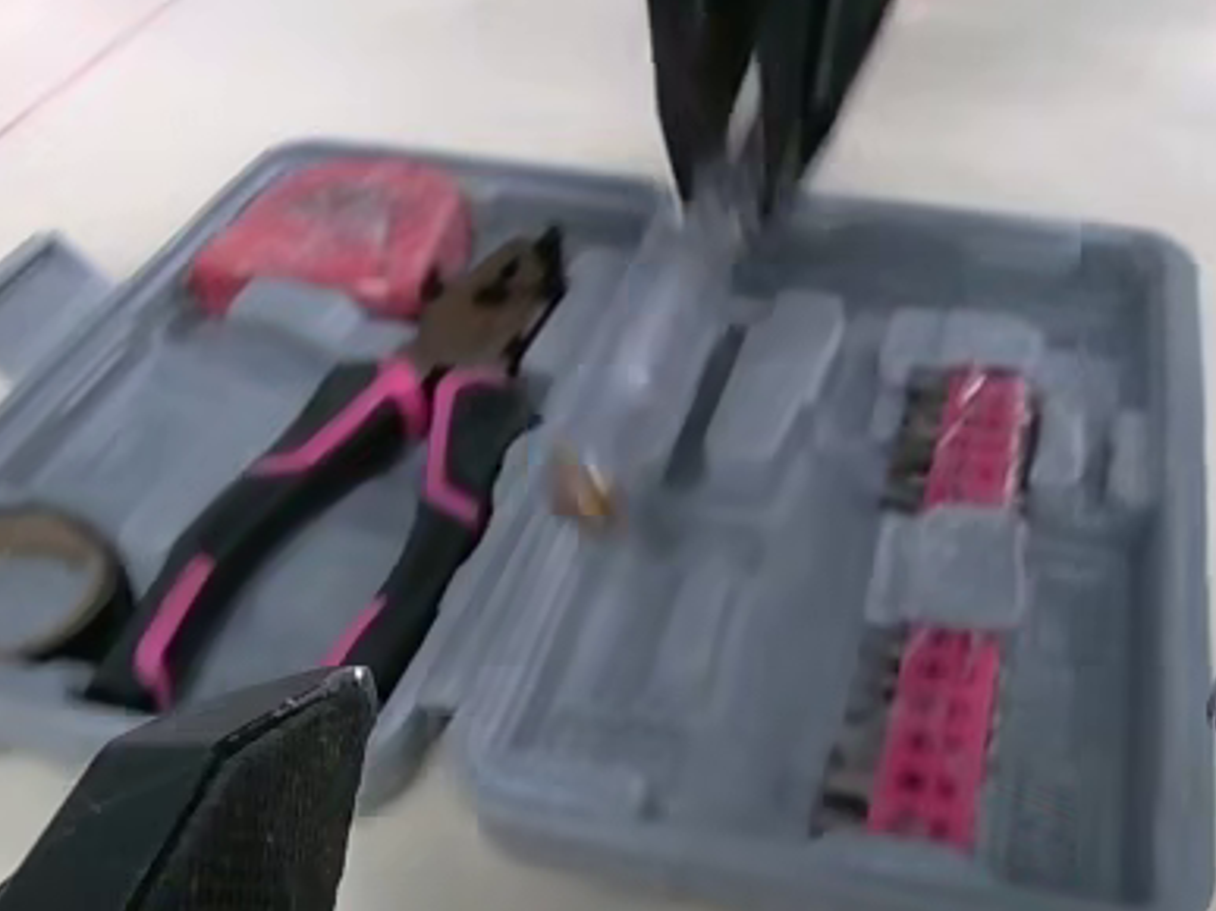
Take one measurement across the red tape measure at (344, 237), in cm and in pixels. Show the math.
Actual size ≈ 6.3 cm
Edge pixels: (219, 234), (470, 242)
Apparent size = √((470 - 219)² + (242 - 234)²) = 251 px
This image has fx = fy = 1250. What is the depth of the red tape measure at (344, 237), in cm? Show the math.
Depth = focal length × actual size / apparent size = 1250 × 6.3 / 251 = 31.4 cm
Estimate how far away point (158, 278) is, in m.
0.30
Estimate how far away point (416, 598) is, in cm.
22.8
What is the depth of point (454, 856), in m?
0.20
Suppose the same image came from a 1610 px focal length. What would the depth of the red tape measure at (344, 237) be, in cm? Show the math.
Depth = focal length × actual size / apparent size = 1610 × 6.3 / 251 = 40.4 cm
